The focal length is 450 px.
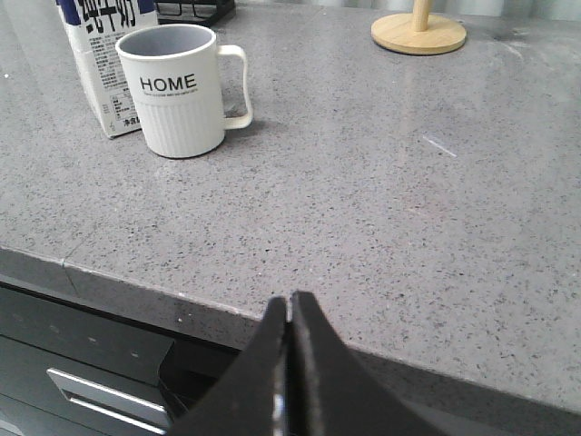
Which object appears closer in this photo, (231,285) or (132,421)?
(231,285)

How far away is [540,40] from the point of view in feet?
1.978

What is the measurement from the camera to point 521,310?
0.881 ft

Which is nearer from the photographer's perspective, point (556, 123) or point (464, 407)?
point (464, 407)

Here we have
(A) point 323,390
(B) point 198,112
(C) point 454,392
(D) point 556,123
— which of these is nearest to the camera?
(A) point 323,390

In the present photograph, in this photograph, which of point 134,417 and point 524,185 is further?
point 134,417

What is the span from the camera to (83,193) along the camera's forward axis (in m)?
0.373

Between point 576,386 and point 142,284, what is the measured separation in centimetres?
25.6

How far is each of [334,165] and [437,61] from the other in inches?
10.42

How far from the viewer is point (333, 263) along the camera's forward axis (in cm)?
30.3

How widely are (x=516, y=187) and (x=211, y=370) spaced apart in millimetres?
292

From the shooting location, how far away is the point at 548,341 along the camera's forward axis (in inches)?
9.91

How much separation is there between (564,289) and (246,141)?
0.283m

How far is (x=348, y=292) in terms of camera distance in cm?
28.4

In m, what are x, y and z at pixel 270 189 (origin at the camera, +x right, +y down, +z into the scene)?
(-0.015, -0.015, 0.370)

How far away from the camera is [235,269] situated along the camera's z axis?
0.302m

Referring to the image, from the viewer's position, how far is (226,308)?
0.914ft

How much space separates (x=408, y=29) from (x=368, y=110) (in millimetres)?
223

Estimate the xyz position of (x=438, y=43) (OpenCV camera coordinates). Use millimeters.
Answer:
(194, -212, 580)

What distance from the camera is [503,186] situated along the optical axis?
36.1 cm

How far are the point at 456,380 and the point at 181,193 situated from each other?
9.56 inches

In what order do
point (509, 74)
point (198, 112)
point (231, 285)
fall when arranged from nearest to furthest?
point (231, 285), point (198, 112), point (509, 74)

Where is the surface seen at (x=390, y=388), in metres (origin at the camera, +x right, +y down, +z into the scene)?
(0.060, 0.105, 0.261)
